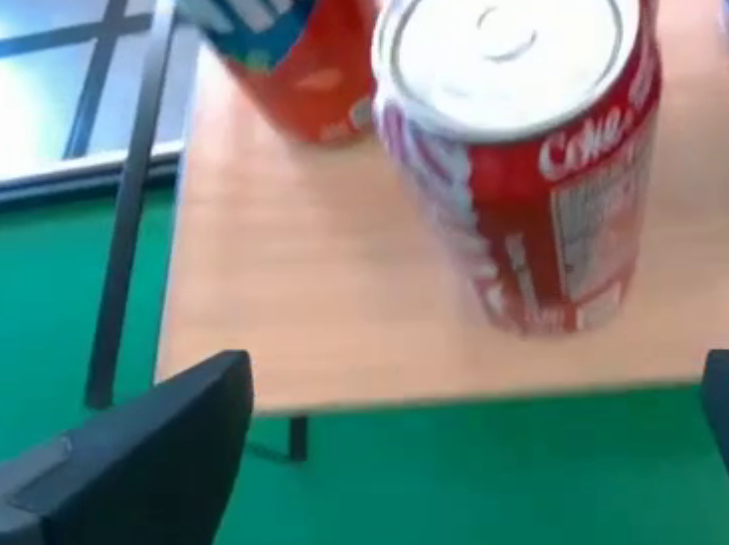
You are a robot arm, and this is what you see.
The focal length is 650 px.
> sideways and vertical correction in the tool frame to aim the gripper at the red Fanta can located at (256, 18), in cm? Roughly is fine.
It's 7 centimeters left and 6 centimeters up in the gripper's frame.
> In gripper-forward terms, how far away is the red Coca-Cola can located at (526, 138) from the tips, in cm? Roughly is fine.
4 centimeters more.
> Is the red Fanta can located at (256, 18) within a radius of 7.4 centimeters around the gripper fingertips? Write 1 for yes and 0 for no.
0
